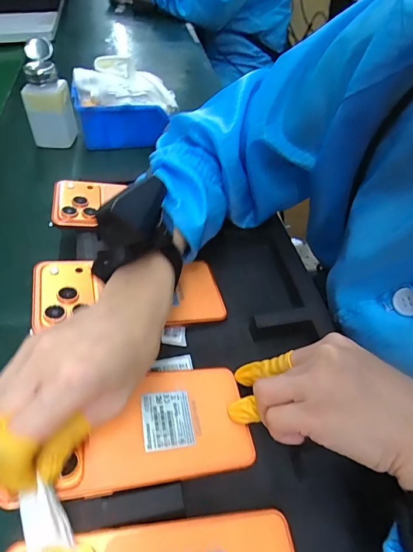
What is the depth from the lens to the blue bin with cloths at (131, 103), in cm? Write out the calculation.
Edges: (73, 103), (176, 103)
Real size across the view ≈ 15.3 cm
Size in the image = 176 - 73 = 103 px
Focal length ≈ 370 px
Distance = focal length · real size / size in the image = 370 · 15.3 / 103 = 55.0 cm
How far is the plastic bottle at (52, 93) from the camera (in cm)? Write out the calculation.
Edges: (31, 38), (58, 149)
Real size across the view ≈ 16.0 cm
Size in the image = √((58 - 31)² + (149 - 38)²) = 114 px
Distance = focal length · real size / size in the image = 370 · 16.0 / 114 = 51.9 cm
